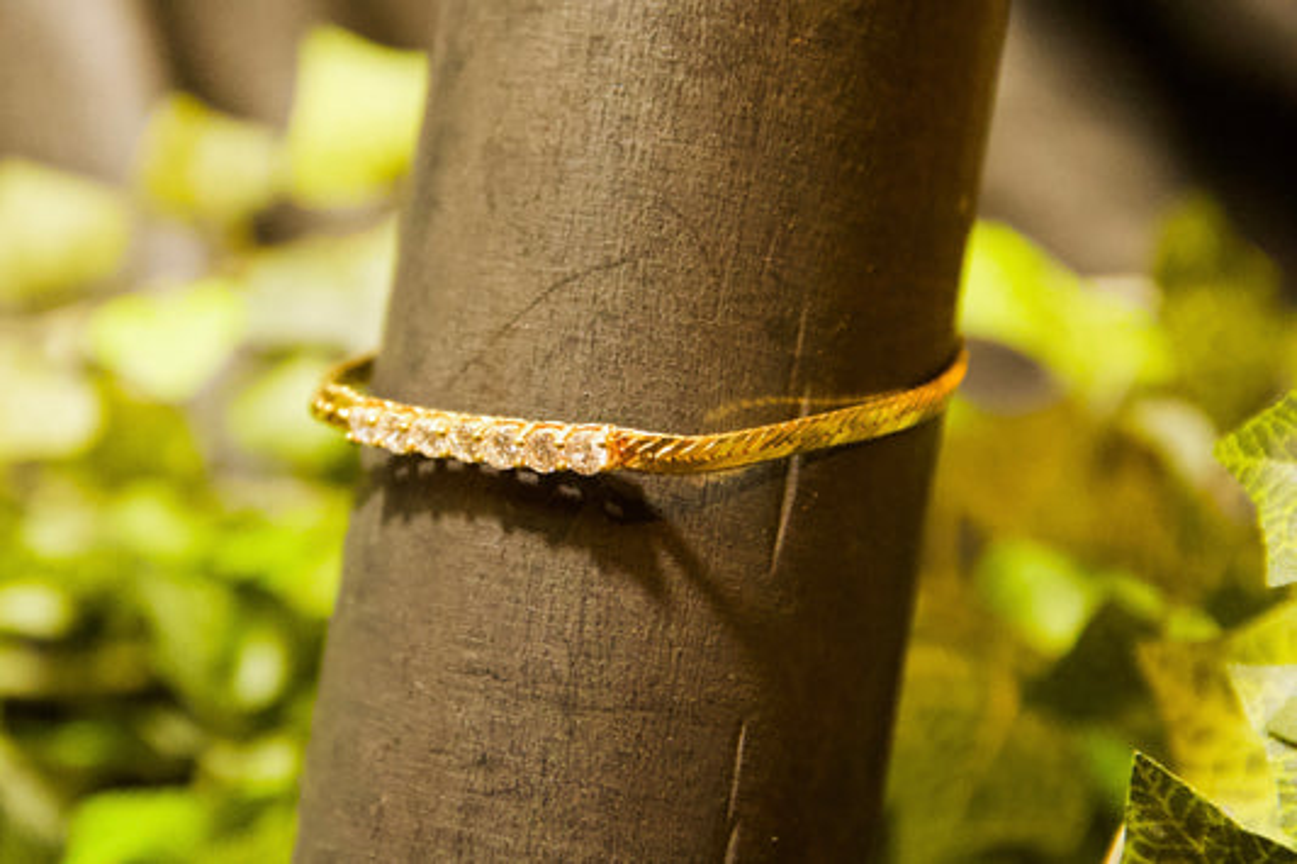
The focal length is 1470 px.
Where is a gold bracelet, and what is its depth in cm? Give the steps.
Position in the image: (604, 436)
Endpoints: (317, 417), (940, 412)
Size in the image = √((940 − 317)² + (417 − 412)²) = 623 px
Actual size ≈ 5.8 cm
Distance = focal length × actual size / size in the image = 1470 × 5.8 / 623 = 13.7 cm
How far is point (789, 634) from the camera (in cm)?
13.9
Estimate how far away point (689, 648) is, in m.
0.137
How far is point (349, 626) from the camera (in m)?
0.145
